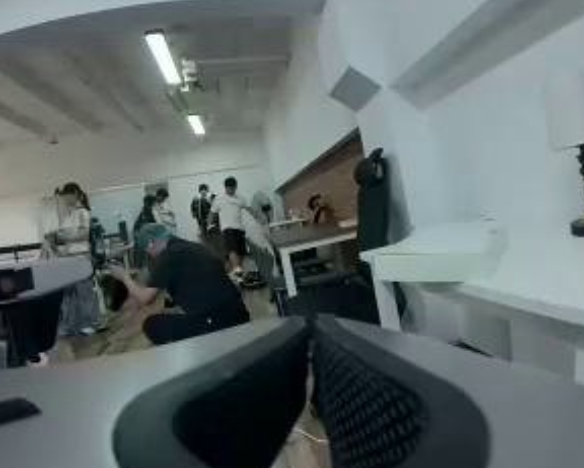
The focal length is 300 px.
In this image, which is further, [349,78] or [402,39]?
[349,78]

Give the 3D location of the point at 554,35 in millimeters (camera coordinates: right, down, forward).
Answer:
(815, -577, 618)

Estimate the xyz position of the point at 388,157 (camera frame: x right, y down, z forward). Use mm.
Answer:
(512, -400, 1535)

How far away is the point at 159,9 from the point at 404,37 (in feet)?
4.51

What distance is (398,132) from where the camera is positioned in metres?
1.44

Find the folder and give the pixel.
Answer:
(449, 246)

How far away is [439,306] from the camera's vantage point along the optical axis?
1.55 metres

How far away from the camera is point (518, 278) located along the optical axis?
49.2 cm

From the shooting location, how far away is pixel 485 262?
0.53 metres

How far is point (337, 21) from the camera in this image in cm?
138.3

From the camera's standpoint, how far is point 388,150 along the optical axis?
1522mm

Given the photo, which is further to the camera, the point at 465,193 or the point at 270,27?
the point at 270,27

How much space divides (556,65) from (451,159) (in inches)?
26.69

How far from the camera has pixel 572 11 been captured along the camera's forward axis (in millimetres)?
525

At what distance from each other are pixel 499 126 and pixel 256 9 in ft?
5.01

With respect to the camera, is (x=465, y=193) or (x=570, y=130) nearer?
(x=570, y=130)

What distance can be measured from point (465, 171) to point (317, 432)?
136.1 centimetres

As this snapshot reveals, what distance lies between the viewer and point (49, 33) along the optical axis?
135.4 cm
